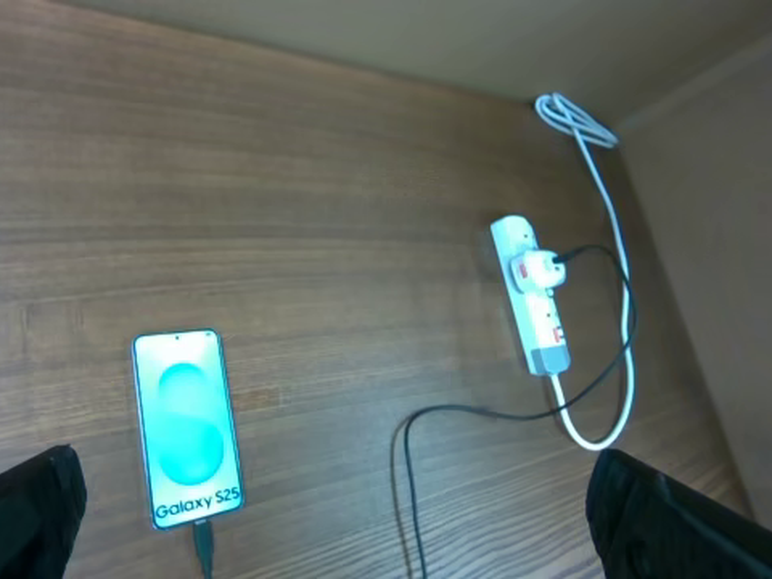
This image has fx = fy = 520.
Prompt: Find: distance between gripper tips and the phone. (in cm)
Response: 34

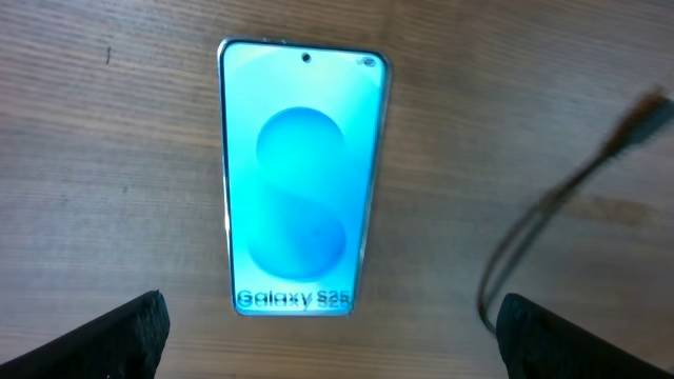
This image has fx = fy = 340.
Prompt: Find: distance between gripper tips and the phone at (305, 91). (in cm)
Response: 9

